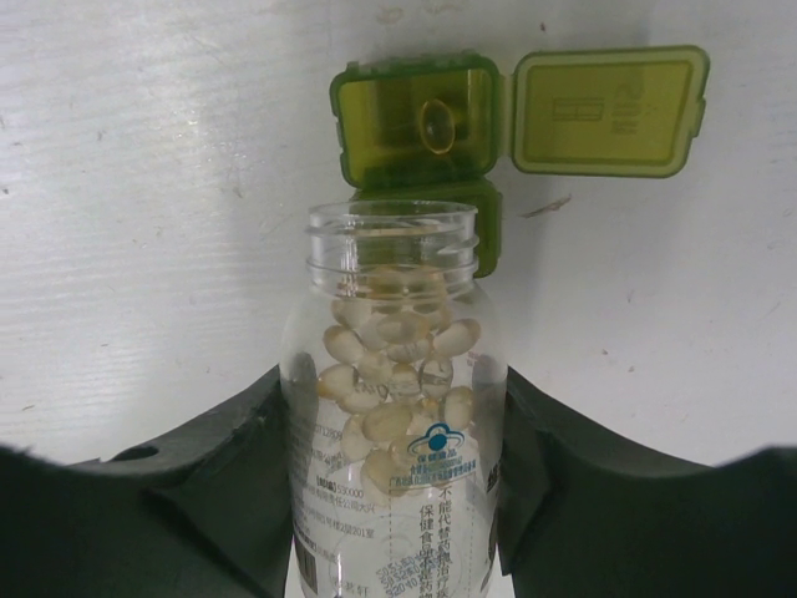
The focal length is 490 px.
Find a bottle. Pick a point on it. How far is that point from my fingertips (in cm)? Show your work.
Where the fingertips would meet: at (395, 360), depth ~ 14.9 cm
Bottle: at (394, 368), depth ~ 9.3 cm
Forward = object depth - fingertip depth = 9.3 - 14.9 = -5.6 cm
Right of the fingertips ~ 0.0 cm
Down from the fingertips ~ -0.5 cm
Total distance = sqrt(forward**2 + right**2 + down**2) = sqrt((-5.6)**2 + 0.0**2 + (-0.5)**2) = 5.6 cm
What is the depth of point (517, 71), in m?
0.113
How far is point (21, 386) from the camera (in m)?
0.187
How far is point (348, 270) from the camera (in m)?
0.094
